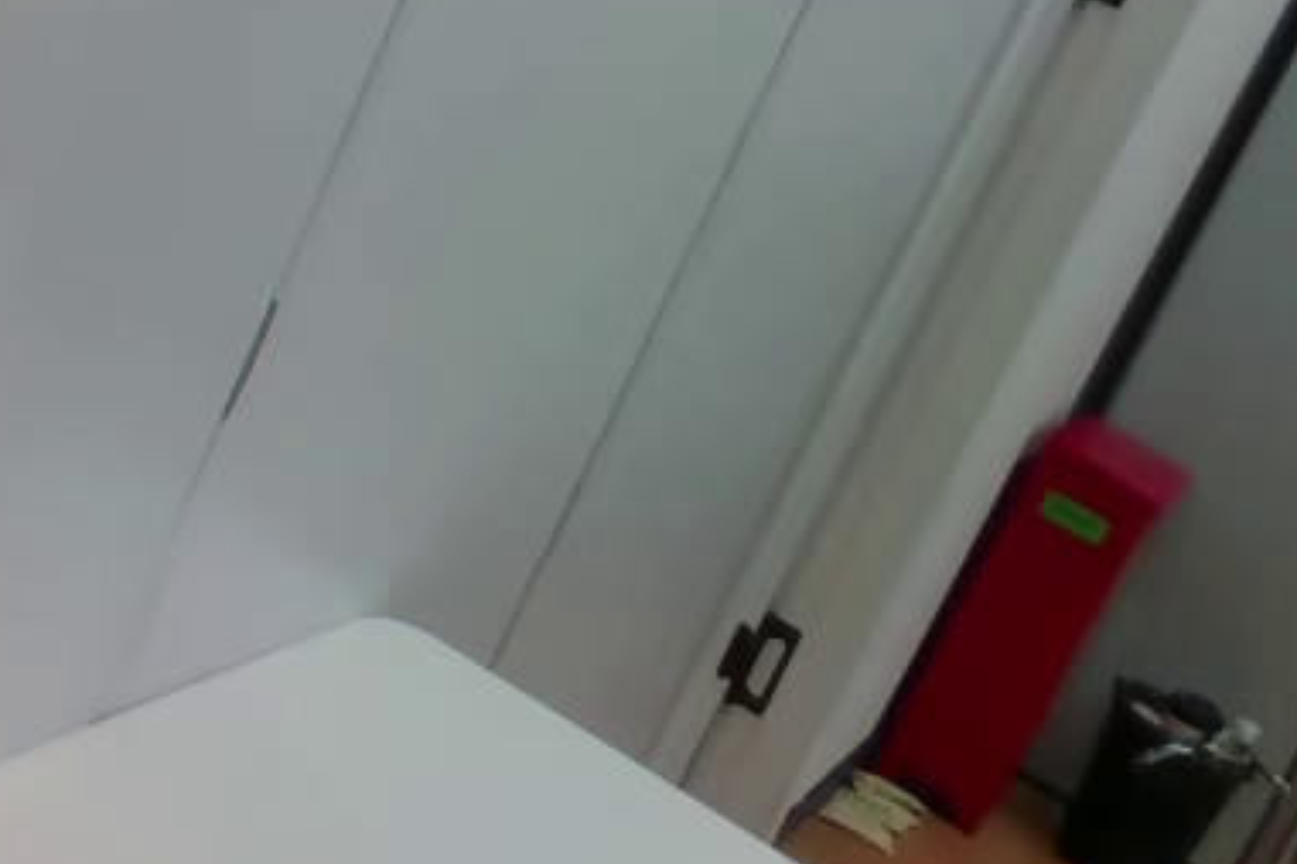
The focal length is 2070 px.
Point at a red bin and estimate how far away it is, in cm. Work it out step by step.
Position in the image: (1039, 623)
Edges: (916, 793), (1126, 433)
Span in the image = sqrt((1126 - 916)**2 + (793 - 433)**2) = 417 px
Actual span ~ 63.7 cm
Distance from the camera = focal length * actual span / span in the image = 2070 * 63.7 / 417 = 316.2 cm
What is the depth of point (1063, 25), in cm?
242.0
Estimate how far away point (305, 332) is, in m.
0.685
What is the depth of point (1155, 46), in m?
2.395
